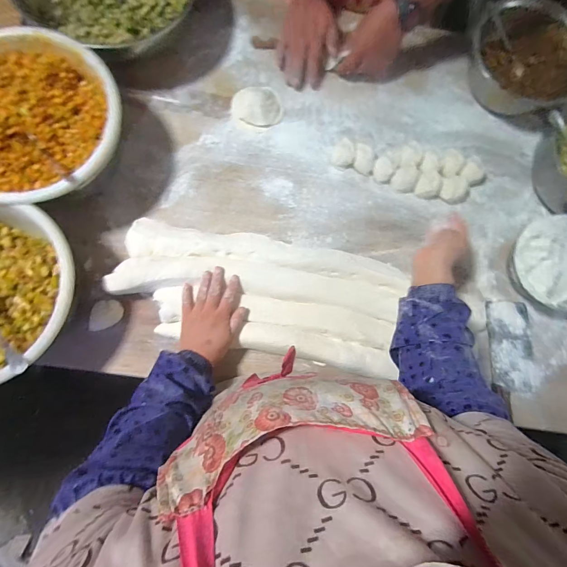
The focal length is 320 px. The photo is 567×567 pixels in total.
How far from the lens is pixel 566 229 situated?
2.003 ft

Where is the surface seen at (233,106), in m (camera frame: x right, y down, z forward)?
(-0.107, -0.374, 0.669)

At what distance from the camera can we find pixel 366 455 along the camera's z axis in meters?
0.23

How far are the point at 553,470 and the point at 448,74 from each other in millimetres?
792

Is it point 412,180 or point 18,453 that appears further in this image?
point 18,453

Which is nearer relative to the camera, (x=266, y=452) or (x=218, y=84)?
(x=266, y=452)

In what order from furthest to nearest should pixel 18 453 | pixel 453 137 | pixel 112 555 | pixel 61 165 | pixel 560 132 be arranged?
1. pixel 18 453
2. pixel 453 137
3. pixel 560 132
4. pixel 61 165
5. pixel 112 555

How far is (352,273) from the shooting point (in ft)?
2.00

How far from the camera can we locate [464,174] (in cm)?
66.0

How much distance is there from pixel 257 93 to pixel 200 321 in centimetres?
47.3

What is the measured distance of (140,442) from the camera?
15.37 inches

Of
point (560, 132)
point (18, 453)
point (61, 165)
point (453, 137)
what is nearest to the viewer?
point (61, 165)

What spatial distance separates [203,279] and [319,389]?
0.34 m

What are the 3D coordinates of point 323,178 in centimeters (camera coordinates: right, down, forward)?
(8.4, -22.0, 66.5)

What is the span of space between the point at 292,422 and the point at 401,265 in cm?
49.3

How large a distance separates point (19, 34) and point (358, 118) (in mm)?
626

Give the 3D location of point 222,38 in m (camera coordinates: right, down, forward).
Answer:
(-0.135, -0.545, 0.704)

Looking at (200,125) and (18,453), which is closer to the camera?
(200,125)

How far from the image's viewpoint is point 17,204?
495 mm

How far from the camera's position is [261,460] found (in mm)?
230

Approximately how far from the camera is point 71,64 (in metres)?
0.55

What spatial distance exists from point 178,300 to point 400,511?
0.46 metres

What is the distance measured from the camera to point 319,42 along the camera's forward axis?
26.44 inches
